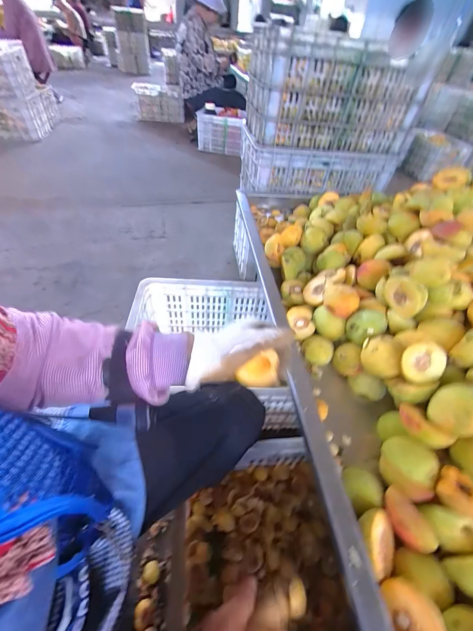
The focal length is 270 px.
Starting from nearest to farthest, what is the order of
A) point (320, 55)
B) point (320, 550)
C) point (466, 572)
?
1. point (466, 572)
2. point (320, 550)
3. point (320, 55)

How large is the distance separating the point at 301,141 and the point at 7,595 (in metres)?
1.083

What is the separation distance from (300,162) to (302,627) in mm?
1114

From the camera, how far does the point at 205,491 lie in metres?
0.547

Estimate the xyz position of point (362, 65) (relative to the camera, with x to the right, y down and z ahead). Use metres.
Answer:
(0.339, -0.674, 0.741)

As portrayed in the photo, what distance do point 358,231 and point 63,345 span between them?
1.924 feet

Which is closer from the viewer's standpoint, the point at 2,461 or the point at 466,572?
the point at 2,461

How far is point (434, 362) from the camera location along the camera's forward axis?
1.217ft

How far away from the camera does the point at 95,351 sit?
291 mm

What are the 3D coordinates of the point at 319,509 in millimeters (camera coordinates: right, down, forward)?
(160, 375, 532)

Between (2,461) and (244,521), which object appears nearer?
(2,461)

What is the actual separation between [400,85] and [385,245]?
1.976 feet

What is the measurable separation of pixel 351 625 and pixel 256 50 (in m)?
1.386

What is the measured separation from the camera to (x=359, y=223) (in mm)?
603

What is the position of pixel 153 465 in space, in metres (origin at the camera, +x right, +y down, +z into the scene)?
(-0.098, 0.176, 0.324)

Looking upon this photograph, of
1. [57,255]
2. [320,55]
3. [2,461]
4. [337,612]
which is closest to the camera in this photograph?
[2,461]

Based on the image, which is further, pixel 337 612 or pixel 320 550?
pixel 320 550

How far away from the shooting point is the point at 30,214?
1444mm

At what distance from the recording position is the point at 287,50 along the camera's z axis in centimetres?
74.8

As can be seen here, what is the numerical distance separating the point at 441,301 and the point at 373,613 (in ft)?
1.262

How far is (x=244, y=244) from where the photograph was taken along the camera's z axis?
3.904 feet

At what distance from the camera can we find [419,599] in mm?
254

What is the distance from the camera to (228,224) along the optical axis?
1.574 metres
